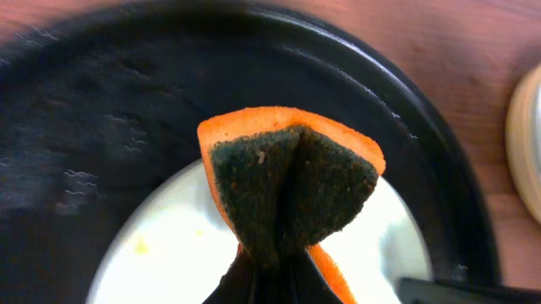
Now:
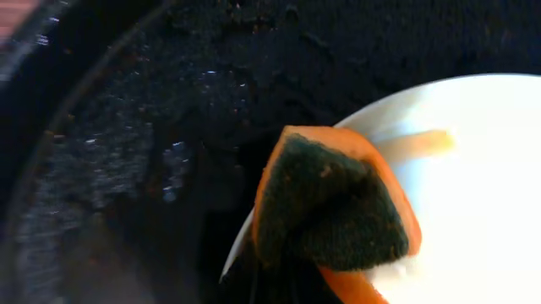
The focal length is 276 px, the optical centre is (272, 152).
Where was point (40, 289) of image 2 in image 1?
out of view
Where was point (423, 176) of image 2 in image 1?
hidden
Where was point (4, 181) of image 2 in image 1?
out of view
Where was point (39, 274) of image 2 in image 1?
out of view
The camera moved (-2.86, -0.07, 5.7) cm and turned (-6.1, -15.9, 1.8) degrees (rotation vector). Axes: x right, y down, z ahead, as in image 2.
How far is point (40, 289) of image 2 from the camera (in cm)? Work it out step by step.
In image 1: out of view, so can't triangulate
Depth by eye ≈ 10.9 cm
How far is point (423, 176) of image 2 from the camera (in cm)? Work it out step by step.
In image 1: hidden, so can't triangulate
Depth by eye ≈ 10.5 cm
